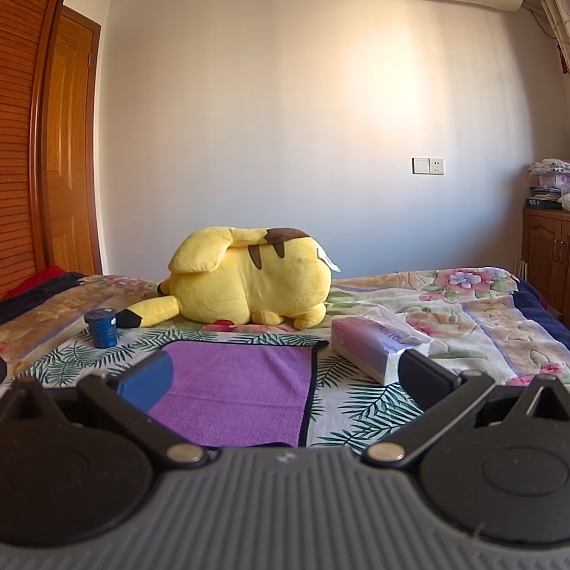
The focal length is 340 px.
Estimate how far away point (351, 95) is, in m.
1.577
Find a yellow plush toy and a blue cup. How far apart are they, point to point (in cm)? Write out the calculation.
Yellow plush toy: pixel (268, 277), depth ≈ 75.6 cm
Blue cup: pixel (102, 321), depth ≈ 57.5 cm
Difference in the image plane ≈ 31.9 cm
Depth difference = 75.6 − 57.5 = 18.1 cm
Distance = √(difference in the image plane² + depth difference²) = √(31.9² + 18.1²) = 36.7 cm
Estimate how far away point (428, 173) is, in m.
1.605
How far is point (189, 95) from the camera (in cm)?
167.8
